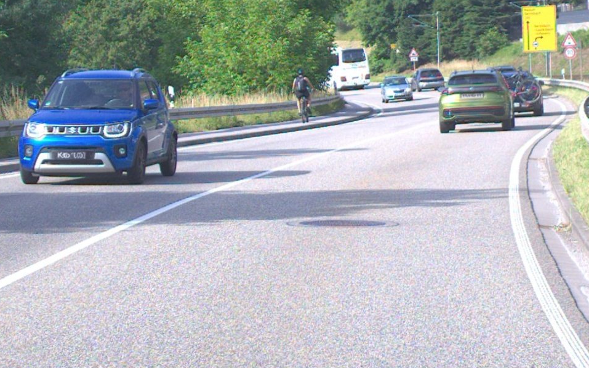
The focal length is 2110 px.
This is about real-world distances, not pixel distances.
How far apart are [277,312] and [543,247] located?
5.05 metres

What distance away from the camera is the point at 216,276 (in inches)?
587

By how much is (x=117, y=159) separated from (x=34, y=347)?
60.4ft

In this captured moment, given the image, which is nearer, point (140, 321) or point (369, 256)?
point (140, 321)

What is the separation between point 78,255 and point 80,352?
5429 millimetres

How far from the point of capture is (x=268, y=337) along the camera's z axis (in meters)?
11.7

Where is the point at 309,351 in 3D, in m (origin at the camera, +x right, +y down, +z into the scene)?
(0.08, 0.88, 11.17)

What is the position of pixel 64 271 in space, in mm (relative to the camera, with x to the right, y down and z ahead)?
(-1660, 623, 15316)

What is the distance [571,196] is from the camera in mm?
23536

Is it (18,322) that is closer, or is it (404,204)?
(18,322)

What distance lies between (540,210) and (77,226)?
4946 millimetres

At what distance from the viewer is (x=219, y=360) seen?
35.5 ft

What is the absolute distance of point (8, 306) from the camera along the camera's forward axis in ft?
42.6

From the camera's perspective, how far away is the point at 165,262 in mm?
16049

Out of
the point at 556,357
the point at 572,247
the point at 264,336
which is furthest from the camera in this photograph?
the point at 572,247

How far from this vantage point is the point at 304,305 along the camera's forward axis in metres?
13.3

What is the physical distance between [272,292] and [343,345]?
2.61m

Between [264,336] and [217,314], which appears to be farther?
[217,314]

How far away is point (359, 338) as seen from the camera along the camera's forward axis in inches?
455

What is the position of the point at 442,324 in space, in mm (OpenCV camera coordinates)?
(868, 819, 12423)

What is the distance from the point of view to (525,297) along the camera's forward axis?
13.8m

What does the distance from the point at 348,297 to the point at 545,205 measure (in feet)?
28.3

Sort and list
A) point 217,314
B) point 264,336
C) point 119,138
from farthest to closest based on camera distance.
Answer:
point 119,138 > point 217,314 > point 264,336
